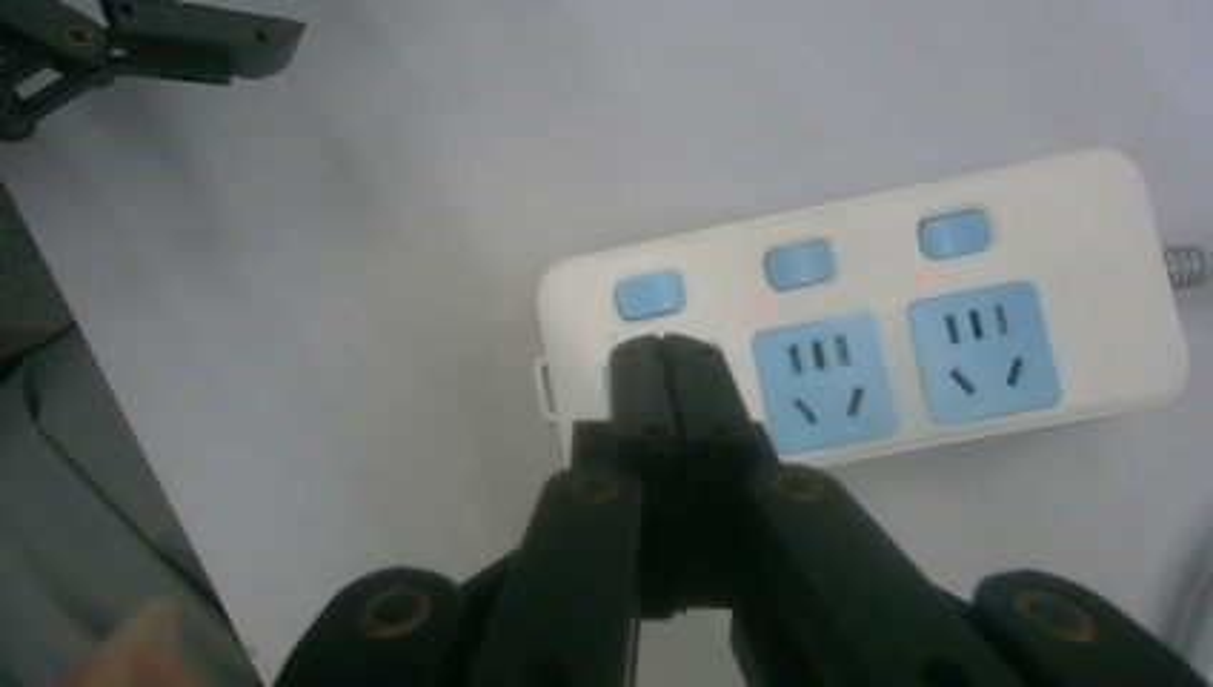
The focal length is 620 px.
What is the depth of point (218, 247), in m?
0.218
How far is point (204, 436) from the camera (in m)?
0.217
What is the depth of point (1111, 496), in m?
0.187
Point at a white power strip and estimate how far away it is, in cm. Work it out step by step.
Pixel: (1088, 201)
Endpoints: (827, 203), (879, 453)
Size in the image = √((879 − 827)² + (453 − 203)²) = 255 px
Actual size ≈ 6.9 cm
Distance from the camera = focal length × actual size ÷ size in the image = 620 × 6.9 ÷ 255 = 16.8 cm
